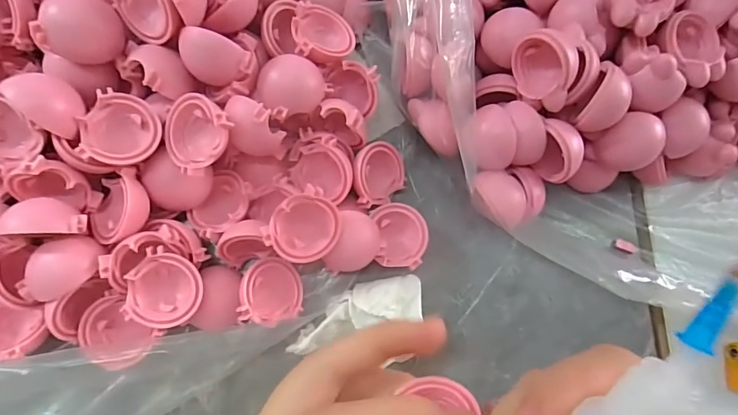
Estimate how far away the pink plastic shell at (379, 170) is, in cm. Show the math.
Opposite edges: (379, 141), (379, 205)
Real size ≈ 3.0 cm
Apparent size = 205 - 141 = 64 px
Focal length ≈ 440 px
Distance from the camera = focal length * real size / apparent size = 440 * 3.0 / 64 = 20.6 cm
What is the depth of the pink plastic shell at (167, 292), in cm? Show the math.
Opposite edges: (162, 247), (162, 329)
Real size ≈ 3.4 cm
Apparent size = 329 - 247 = 82 px
Distance from the camera = focal length * real size / apparent size = 440 * 3.4 / 82 = 18.2 cm
